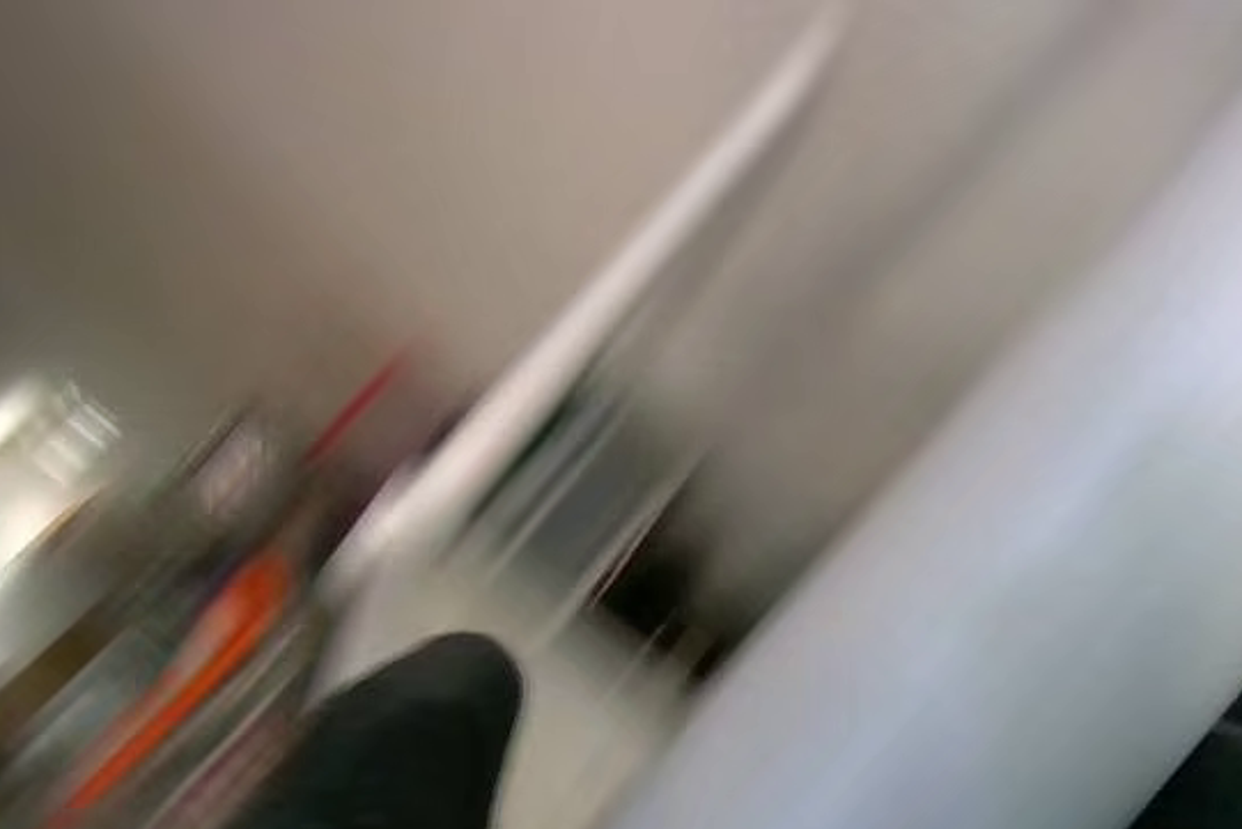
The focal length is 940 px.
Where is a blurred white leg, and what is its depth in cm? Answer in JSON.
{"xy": [1022, 623], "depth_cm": 7.0}
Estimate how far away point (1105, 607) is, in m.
0.070
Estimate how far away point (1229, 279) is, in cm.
7.3
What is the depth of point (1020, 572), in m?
0.071
